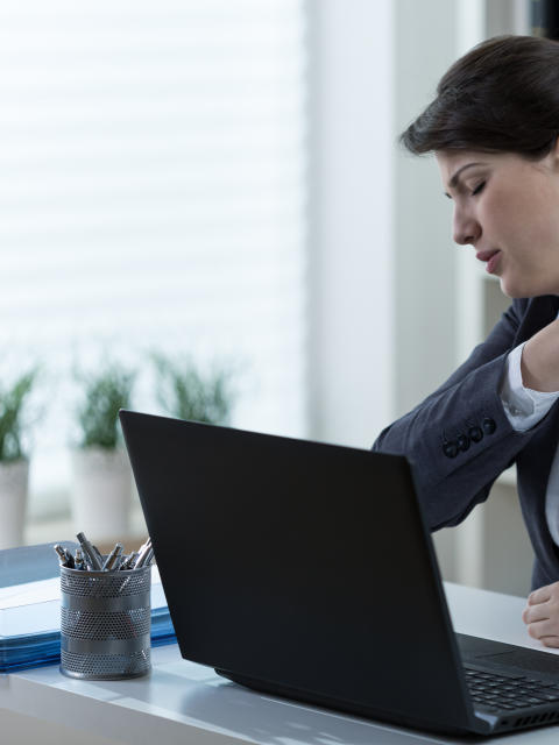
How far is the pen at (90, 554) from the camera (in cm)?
239.3
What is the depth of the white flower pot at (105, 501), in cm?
543.9
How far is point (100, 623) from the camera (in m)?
2.39
